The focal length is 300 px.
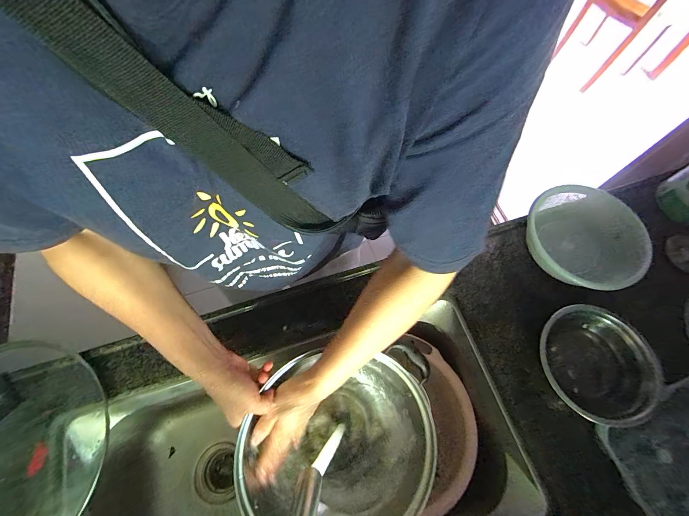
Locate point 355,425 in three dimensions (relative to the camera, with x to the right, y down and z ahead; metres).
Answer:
(0.018, 0.277, 0.497)

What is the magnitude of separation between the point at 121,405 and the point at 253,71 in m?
0.605

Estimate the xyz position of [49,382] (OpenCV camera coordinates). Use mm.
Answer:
(-497, 210, 508)

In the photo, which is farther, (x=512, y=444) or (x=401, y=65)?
(x=512, y=444)

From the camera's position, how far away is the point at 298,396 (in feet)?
1.289

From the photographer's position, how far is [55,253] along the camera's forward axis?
0.318 meters

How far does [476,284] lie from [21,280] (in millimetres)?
966

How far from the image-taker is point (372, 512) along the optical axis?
0.449 meters

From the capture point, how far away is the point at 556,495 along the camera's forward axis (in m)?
0.466

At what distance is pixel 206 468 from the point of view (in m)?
0.667

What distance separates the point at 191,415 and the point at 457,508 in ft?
1.873

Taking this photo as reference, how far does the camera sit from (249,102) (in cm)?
16.6

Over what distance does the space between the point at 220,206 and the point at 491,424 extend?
60.3 cm

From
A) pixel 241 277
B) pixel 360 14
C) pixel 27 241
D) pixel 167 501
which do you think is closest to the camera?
pixel 360 14

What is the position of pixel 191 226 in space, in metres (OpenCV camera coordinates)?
(-0.140, -0.028, 0.276)

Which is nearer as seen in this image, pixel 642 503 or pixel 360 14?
pixel 360 14

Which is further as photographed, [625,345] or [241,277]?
[625,345]

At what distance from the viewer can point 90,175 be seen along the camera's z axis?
0.614 ft

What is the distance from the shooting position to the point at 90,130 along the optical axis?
172 mm

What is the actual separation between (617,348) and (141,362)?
84.0 cm

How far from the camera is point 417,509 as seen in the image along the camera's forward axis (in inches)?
16.63

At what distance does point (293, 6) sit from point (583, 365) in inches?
26.63

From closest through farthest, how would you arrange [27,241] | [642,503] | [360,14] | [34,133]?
[360,14], [34,133], [27,241], [642,503]
